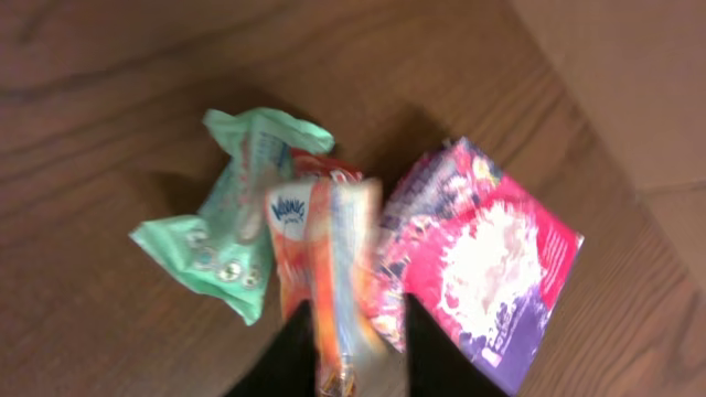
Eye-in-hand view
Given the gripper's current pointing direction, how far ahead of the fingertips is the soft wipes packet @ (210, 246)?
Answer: 8.7 centimeters
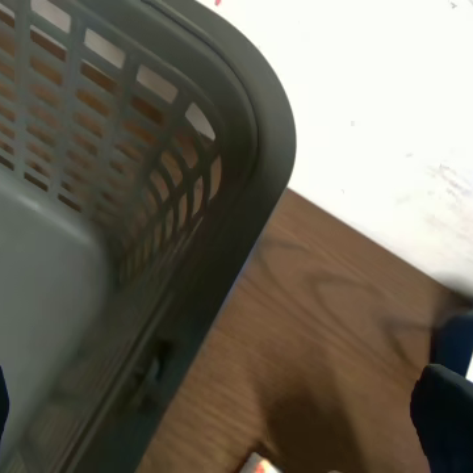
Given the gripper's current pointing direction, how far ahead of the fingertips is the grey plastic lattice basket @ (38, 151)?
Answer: 28.3 centimeters
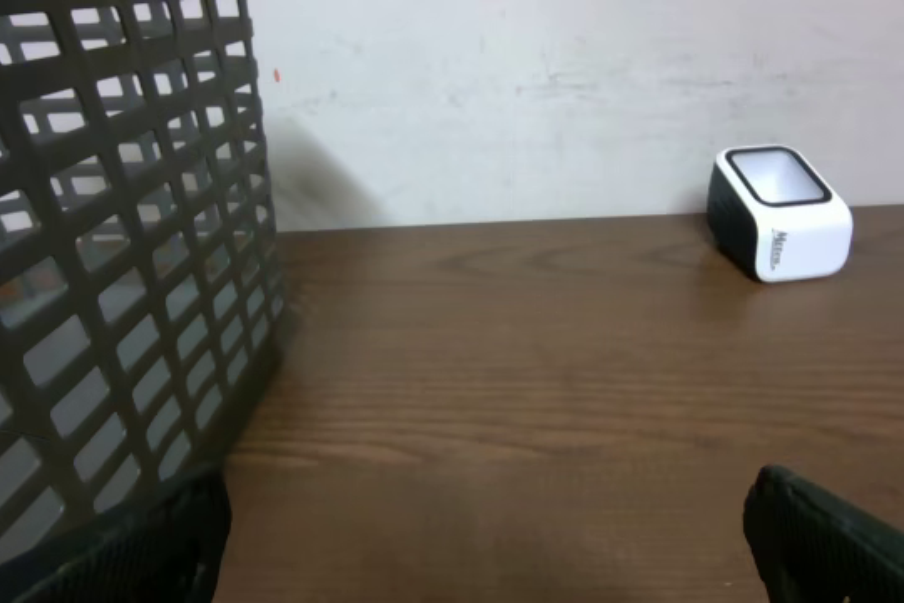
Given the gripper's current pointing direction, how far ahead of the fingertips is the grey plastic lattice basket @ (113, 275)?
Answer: 12.1 centimeters
